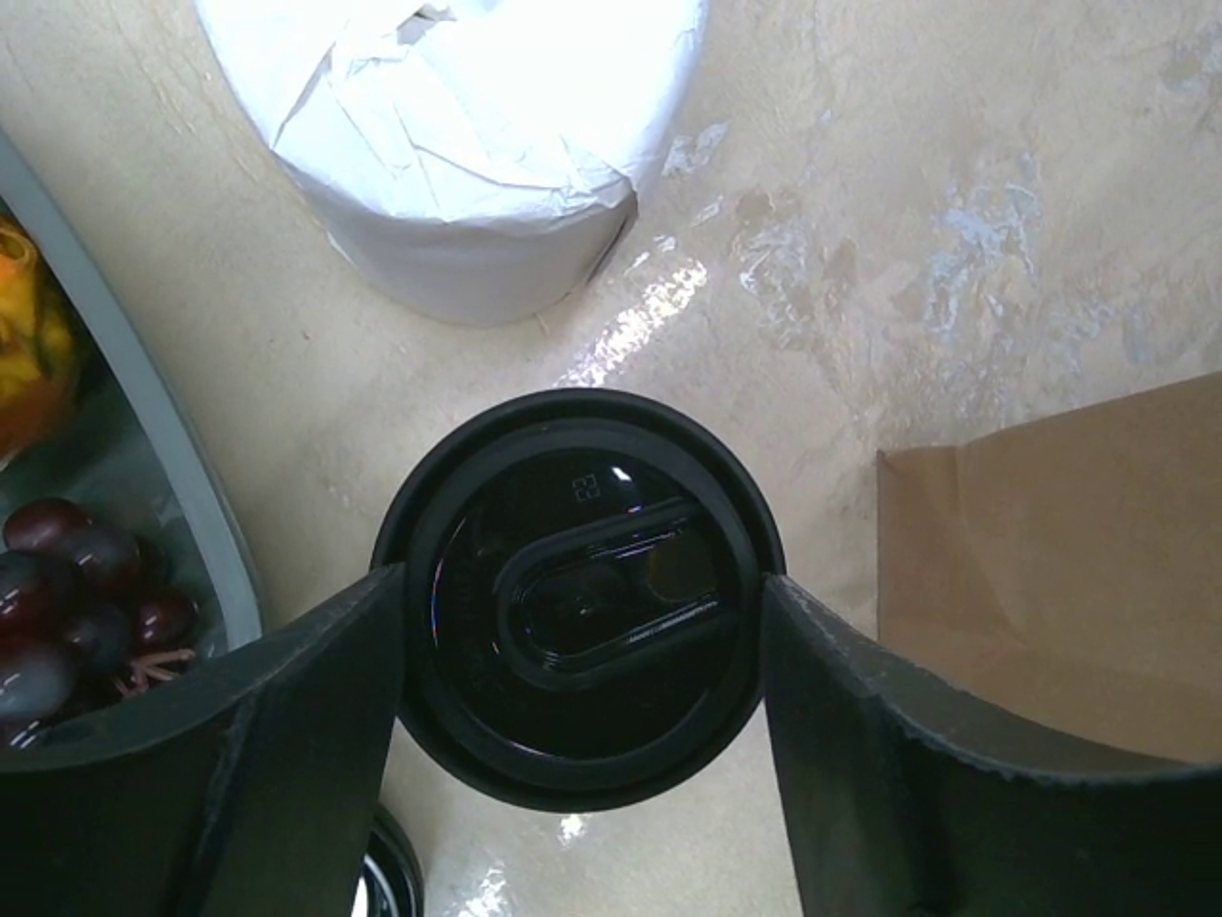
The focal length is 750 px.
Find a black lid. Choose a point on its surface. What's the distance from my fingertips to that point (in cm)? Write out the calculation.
Where the fingertips would meet: at (582, 587), depth ≈ 14.8 cm
Black lid: at (587, 545), depth ≈ 14.1 cm
Ahead = object depth − fingertip depth = 14.1 − 14.8 = -0.7 cm
Right of the fingertips ≈ 0.1 cm
Down from the fingertips ≈ -0.9 cm
Straight-line distance = √(ahead² + right² + down²) = √((-0.7)² + 0.1² + (-0.9)²) = 1.1 cm
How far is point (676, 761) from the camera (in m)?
0.143
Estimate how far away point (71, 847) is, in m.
0.053
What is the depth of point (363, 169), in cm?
13.7
